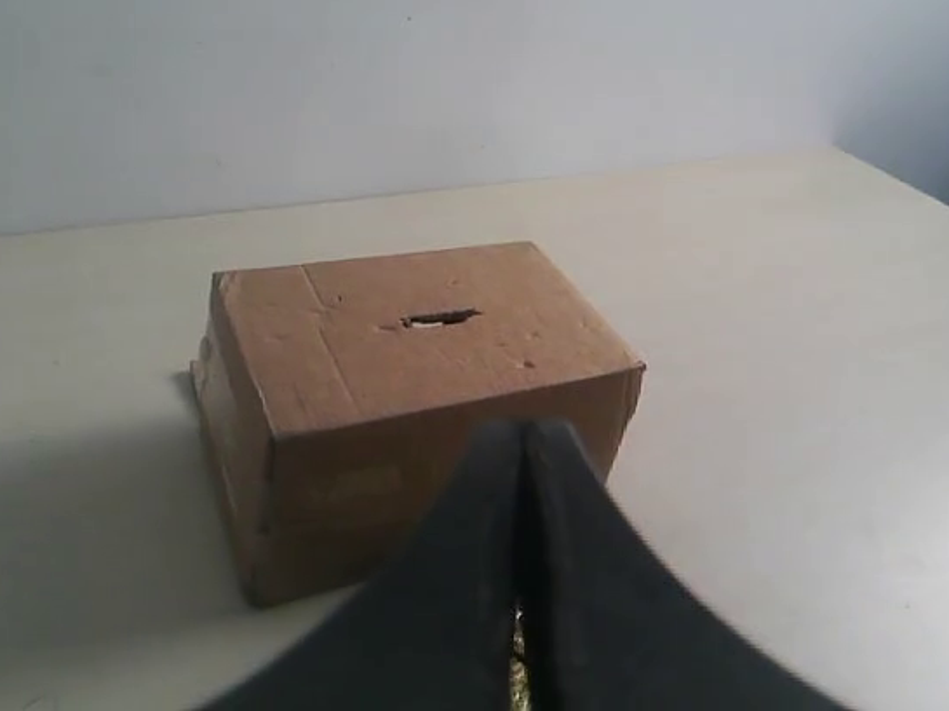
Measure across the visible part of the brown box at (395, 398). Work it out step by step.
Physical size ≈ 22.1 cm
Endpoints: (207, 449), (618, 339)
Apparent size = √((618 − 207)² + (449 − 339)²) = 425 px
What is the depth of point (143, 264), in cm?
63.1
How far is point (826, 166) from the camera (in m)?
1.039
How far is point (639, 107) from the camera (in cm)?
88.9
